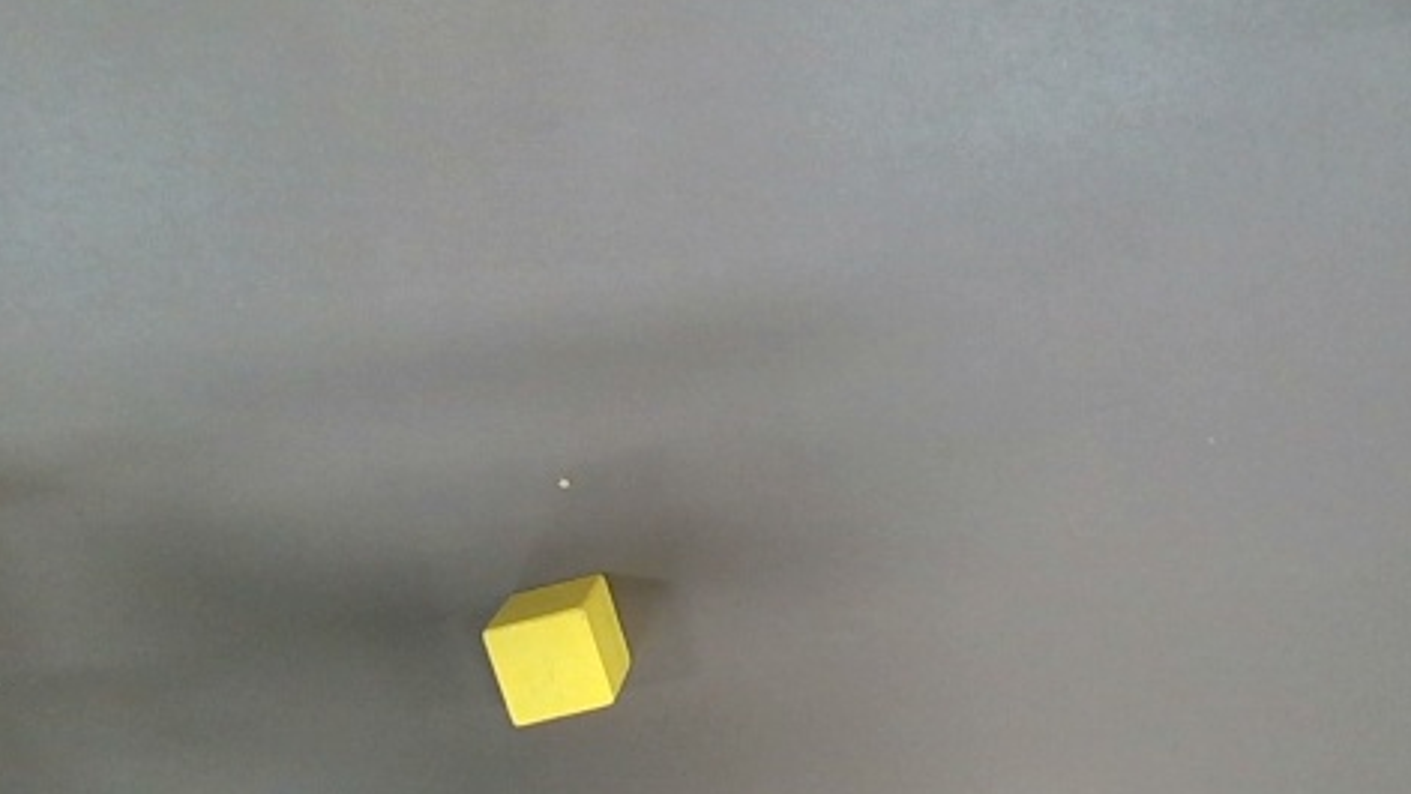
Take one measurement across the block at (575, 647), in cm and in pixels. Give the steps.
Real size ≈ 6.2 cm
Opposite edges: (492, 669), (625, 634)
Apparent size = √((625 − 492)² + (669 − 634)²) = 138 px
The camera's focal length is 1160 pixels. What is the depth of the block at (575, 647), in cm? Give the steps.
Depth = focal length × real size / apparent size = 1160 × 6.2 / 138 = 52.1 cm
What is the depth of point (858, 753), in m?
0.584
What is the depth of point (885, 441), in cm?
55.0
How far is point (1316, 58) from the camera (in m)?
0.513
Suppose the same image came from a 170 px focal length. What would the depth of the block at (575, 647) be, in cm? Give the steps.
Depth = focal length × real size / apparent size = 170 × 6.2 / 138 = 7.6 cm
